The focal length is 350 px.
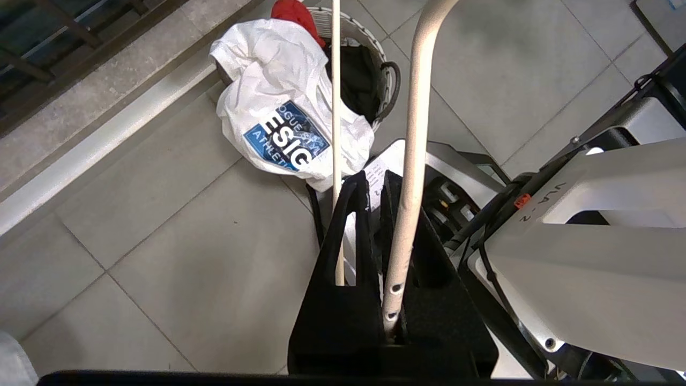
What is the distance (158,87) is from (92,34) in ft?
0.667

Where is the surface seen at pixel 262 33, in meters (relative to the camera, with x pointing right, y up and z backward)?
(-0.174, 0.356, -0.765)

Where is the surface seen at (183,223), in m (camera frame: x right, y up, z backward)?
(-0.507, -0.088, -1.116)

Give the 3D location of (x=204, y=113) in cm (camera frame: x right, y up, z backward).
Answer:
(-44.1, 26.5, -112.7)

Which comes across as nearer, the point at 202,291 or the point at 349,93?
the point at 349,93

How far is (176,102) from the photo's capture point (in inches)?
41.77

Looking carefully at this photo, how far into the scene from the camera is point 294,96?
779 millimetres

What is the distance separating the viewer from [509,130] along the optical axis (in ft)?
4.096

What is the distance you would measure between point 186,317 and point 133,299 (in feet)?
0.559

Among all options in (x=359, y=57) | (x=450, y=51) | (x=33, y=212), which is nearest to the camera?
(x=359, y=57)

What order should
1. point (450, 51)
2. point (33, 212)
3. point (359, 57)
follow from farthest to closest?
point (450, 51), point (33, 212), point (359, 57)

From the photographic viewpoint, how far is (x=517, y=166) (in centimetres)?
124.8

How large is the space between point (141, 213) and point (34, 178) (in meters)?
0.273

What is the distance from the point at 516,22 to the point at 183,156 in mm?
1245

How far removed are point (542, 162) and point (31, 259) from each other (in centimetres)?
169.8

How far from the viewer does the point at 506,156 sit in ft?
4.087

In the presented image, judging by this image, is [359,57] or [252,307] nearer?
[359,57]

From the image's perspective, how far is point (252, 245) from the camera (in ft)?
3.769

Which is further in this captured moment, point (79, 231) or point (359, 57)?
point (79, 231)

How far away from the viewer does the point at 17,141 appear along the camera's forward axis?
31.85 inches

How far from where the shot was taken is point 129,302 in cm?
109.3

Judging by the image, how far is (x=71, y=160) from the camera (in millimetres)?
945

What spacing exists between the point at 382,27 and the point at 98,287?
1.244 metres
